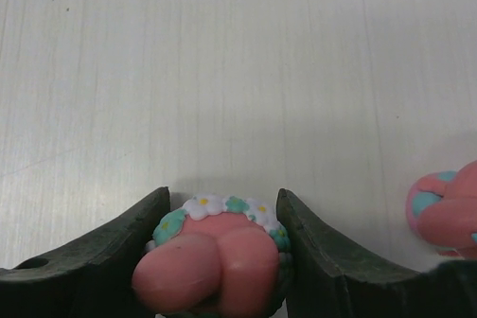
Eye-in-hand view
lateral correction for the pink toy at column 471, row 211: right
